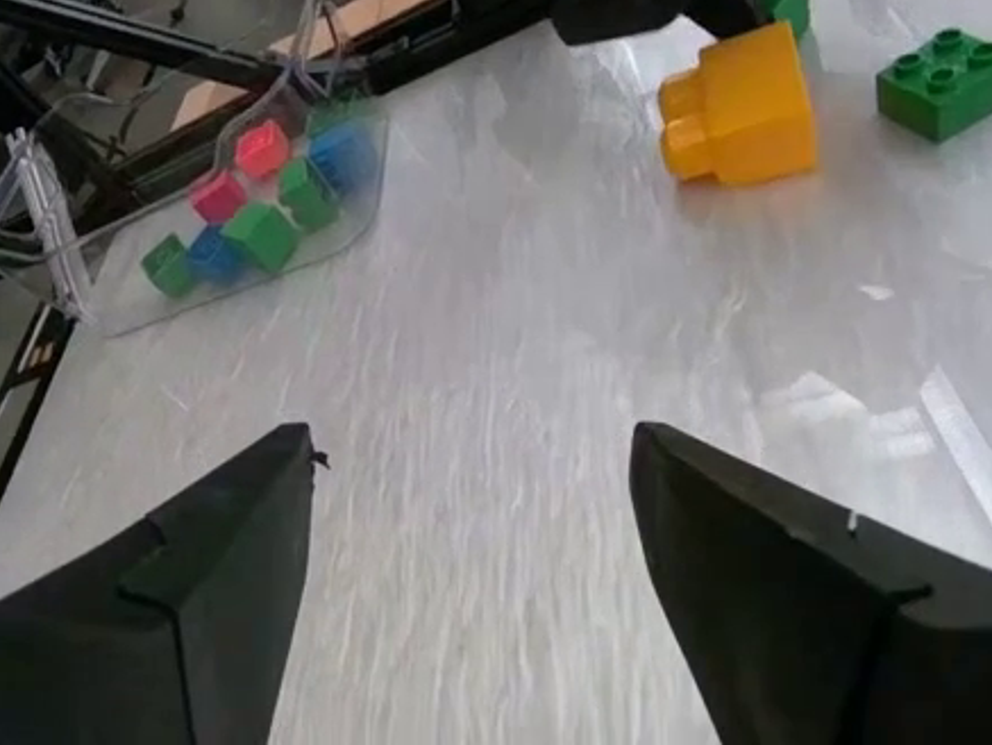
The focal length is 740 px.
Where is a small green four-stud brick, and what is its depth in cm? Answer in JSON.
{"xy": [950, 82], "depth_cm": 27.1}
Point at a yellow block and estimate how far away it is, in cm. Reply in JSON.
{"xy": [738, 135], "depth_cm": 30.3}
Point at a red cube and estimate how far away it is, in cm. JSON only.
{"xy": [219, 196], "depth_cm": 42.1}
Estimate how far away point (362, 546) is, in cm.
30.8
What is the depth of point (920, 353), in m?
0.241
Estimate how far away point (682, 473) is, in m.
0.089
